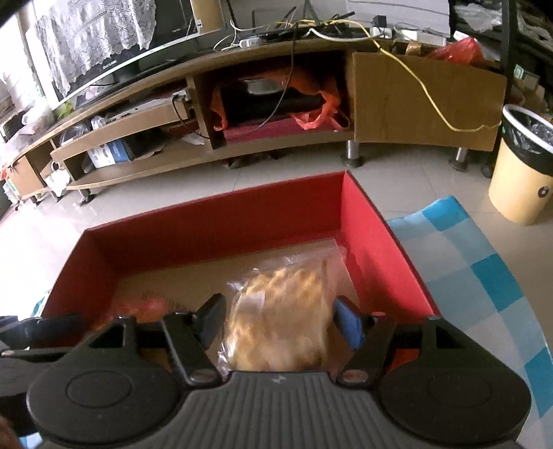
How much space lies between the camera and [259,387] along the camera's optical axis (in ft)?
0.174

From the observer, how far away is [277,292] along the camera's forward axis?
134 mm

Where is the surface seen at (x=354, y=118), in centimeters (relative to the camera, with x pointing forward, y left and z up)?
(56.0, -18.4, 29.8)

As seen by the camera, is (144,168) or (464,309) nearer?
(464,309)

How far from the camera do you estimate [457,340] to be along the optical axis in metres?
0.064

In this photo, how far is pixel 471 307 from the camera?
0.553 feet

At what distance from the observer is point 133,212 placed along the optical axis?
2.562 ft

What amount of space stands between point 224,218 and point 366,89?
483 millimetres

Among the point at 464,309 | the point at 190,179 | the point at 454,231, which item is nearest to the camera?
the point at 464,309

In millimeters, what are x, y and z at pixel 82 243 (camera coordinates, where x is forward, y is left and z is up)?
(210, 204, -3)

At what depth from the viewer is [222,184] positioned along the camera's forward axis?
78.2cm

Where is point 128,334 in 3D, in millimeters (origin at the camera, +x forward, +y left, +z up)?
(70, 49, -31)

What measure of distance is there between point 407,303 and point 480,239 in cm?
16.1

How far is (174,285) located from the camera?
23.8 cm

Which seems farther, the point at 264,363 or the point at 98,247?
the point at 98,247

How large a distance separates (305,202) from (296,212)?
1.3 cm

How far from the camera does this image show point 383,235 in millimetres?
165

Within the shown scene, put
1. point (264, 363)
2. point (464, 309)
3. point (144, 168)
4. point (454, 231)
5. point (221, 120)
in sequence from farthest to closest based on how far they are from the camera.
point (144, 168) > point (221, 120) > point (454, 231) > point (464, 309) > point (264, 363)

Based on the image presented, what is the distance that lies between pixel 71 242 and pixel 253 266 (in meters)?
0.932

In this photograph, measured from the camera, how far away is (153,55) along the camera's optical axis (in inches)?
28.70

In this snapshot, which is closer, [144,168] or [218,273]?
[218,273]

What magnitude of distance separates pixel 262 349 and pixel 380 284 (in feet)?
0.341

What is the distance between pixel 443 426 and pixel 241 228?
0.735 ft
